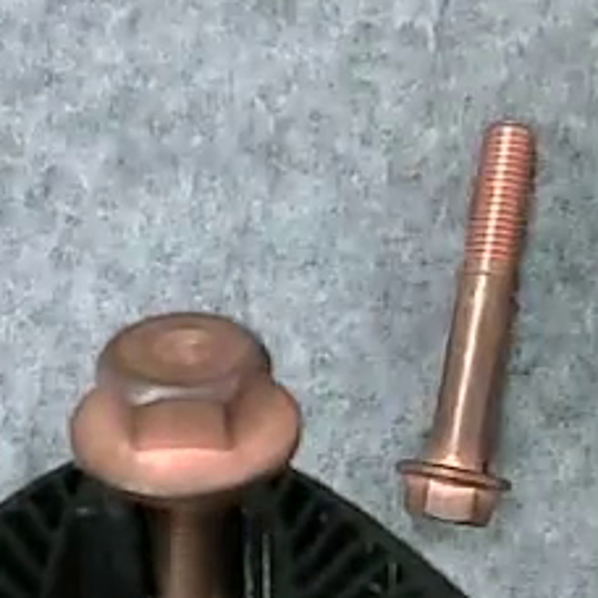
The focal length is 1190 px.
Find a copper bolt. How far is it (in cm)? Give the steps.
Location: (449, 483)
Edges: (441, 519), (537, 154)
Span in pixels = sqrt((537 - 441)^2 + (519 - 154)^2) = 377 px
Actual span: about 7.0 cm
Distance = focal length * actual span / span in pixels = 1190 * 7.0 / 377 = 22.1 cm
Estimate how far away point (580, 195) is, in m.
0.22
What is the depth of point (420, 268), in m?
0.22
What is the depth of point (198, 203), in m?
0.22
